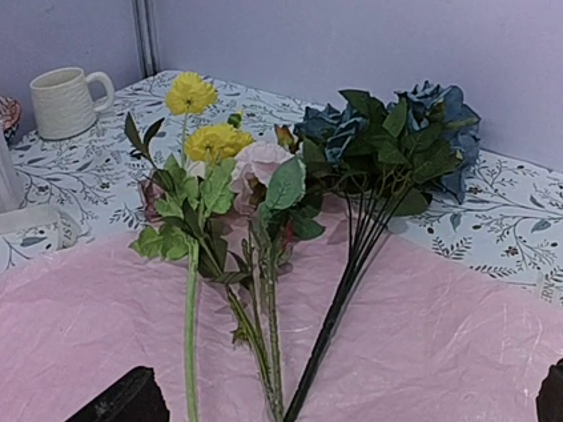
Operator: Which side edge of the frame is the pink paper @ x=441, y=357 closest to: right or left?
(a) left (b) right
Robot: (b)
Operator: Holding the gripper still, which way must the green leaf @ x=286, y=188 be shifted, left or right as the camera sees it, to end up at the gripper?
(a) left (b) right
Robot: (b)
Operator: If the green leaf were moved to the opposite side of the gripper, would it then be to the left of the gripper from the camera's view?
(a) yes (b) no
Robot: (b)
